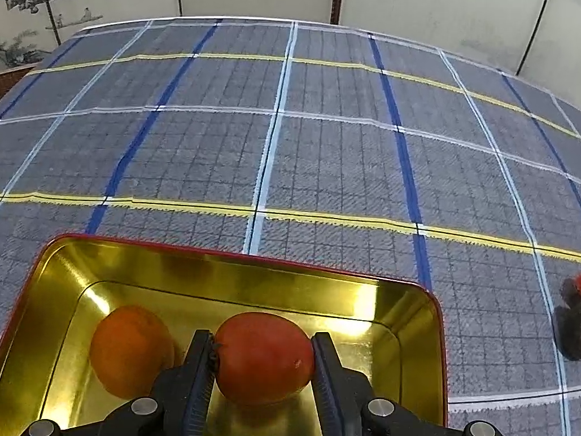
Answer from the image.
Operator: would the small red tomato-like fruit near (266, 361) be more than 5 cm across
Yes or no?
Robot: no
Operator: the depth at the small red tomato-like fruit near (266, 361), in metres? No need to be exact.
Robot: 0.10 m
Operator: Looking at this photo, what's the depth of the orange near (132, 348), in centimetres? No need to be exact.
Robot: 13 cm
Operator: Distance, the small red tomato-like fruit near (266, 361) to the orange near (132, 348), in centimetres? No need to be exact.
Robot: 6 cm
